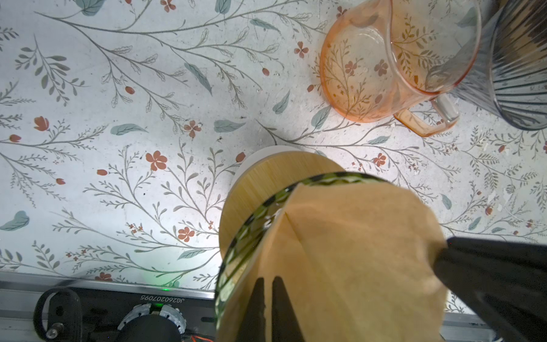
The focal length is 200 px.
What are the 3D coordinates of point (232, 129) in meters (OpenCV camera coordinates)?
(-0.043, -0.040, 0.210)

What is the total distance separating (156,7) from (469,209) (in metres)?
0.43

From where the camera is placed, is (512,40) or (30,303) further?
(512,40)

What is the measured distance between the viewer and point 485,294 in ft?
0.26

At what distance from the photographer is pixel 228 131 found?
21.0cm

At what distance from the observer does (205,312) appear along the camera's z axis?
0.23 m

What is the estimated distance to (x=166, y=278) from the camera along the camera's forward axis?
8.69 inches

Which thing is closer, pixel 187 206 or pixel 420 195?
pixel 187 206

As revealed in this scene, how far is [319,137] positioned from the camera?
230 millimetres

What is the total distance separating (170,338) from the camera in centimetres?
19.6

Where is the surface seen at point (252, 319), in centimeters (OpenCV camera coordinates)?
(-0.7, 4.6, 6.8)

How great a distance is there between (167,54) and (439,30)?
0.951ft

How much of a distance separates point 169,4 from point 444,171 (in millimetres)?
353

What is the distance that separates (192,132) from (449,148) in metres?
0.31

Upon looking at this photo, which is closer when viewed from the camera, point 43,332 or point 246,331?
point 246,331

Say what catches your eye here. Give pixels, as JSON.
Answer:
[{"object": "dripper", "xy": [260, 185]}, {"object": "coffee filter", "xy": [354, 258]}]

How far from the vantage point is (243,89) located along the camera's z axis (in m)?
0.21

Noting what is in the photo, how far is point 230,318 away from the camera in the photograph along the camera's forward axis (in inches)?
3.06
